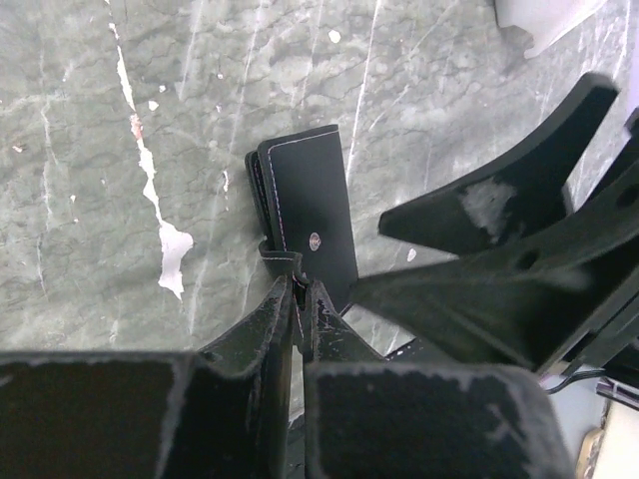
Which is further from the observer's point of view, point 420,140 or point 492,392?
point 420,140

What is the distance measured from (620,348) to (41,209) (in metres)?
0.230

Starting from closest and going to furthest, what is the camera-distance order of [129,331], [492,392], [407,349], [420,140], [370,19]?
[492,392] < [129,331] < [370,19] < [420,140] < [407,349]

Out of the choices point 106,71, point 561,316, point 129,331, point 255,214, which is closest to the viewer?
point 561,316

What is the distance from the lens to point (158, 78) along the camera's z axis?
17.2 cm

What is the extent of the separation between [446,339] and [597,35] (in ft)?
1.437

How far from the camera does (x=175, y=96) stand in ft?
0.582

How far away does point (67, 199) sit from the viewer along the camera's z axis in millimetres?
160

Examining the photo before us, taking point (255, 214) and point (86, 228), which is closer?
point (86, 228)

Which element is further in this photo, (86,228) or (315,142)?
(315,142)

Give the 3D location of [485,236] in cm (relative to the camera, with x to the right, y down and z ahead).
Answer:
(8.8, -0.3, 20.6)

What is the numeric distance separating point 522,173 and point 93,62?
0.192 m

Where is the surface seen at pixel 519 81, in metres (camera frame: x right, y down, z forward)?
(0.178, -0.142, 0.343)

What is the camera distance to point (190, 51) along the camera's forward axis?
0.583 ft

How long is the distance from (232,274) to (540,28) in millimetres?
285

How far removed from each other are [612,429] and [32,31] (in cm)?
94.5

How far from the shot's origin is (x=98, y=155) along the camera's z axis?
16.4 centimetres

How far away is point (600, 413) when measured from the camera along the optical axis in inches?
27.36

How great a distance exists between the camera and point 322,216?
204mm

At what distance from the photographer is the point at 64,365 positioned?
0.112 ft

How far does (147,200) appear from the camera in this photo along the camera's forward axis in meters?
0.178

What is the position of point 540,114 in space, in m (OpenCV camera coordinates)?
(0.215, -0.124, 0.374)

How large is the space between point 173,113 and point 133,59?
0.026 metres
